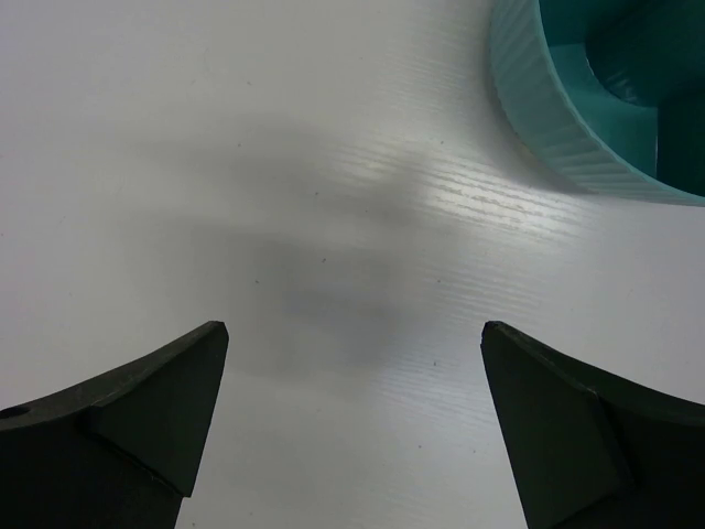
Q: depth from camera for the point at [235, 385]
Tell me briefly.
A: Around 26.1 cm.
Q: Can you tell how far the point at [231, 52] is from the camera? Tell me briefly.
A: The point at [231, 52] sits about 22.7 cm away.
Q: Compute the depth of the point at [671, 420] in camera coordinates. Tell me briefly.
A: That's 6.4 cm.
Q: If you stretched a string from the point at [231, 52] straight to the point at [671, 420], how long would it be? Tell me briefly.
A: Approximately 24.2 cm.
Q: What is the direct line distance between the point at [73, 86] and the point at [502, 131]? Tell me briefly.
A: It comes to 23.5 cm.
